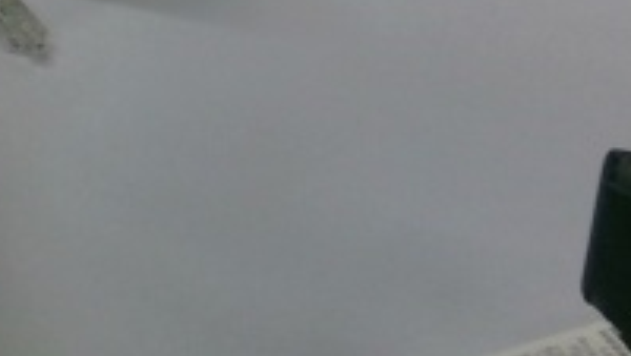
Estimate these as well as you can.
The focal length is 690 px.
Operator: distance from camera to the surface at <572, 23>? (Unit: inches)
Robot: ~11 in
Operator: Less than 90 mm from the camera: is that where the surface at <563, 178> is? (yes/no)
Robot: No
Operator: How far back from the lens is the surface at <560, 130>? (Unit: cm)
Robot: ~24 cm
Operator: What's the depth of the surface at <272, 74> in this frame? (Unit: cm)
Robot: ~25 cm
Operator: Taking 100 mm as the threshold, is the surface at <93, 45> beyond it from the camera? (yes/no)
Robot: Yes
